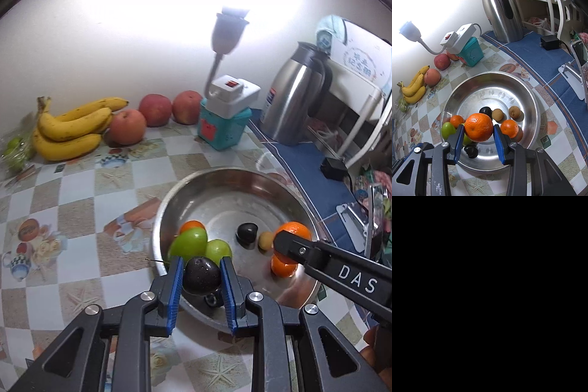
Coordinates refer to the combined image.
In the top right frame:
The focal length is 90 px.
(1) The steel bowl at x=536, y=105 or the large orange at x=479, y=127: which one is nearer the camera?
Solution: The large orange is closer to the camera.
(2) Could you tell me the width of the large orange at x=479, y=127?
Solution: Approximately 3.7 cm.
